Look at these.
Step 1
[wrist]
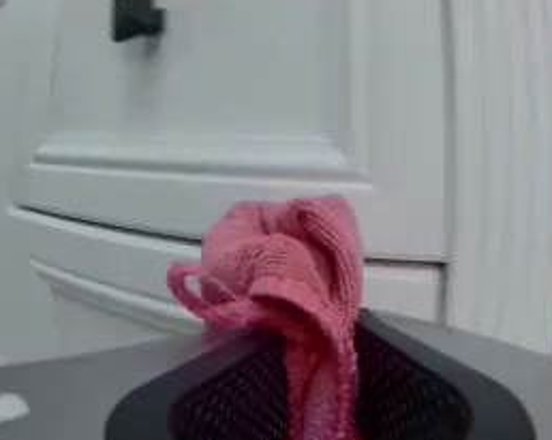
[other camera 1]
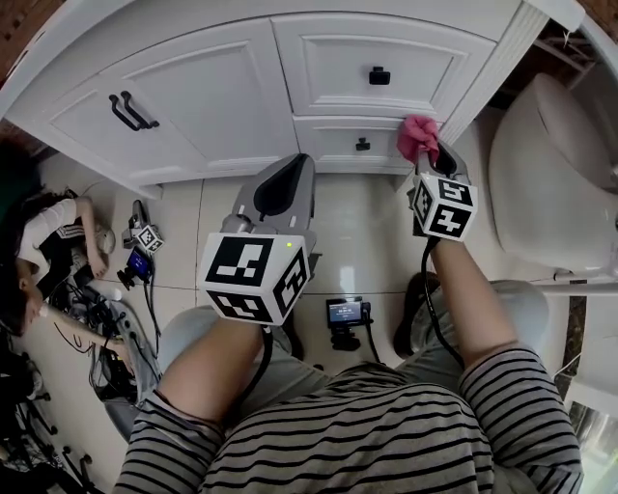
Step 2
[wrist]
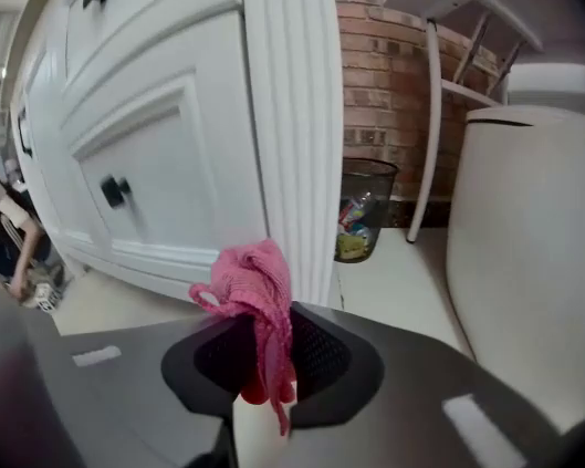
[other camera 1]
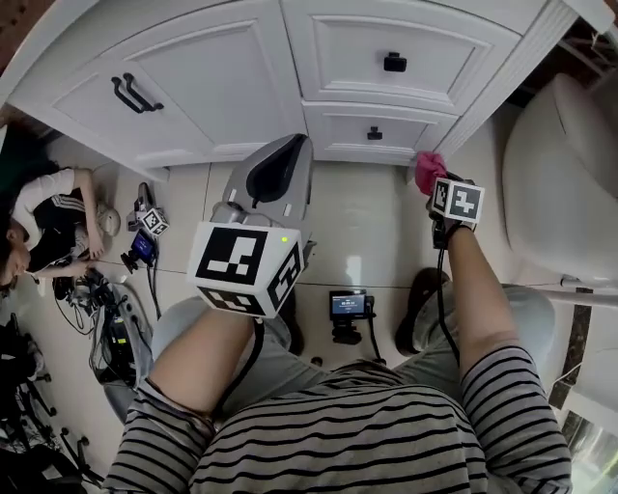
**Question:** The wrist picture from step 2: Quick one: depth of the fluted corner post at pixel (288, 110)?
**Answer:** 7.9 centimeters

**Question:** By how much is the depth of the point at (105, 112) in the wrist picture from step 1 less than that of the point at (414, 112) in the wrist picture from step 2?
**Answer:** 23.2 centimeters

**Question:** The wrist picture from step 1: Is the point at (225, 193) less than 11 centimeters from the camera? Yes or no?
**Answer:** no

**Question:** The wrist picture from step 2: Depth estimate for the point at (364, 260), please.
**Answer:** 55.2 centimeters

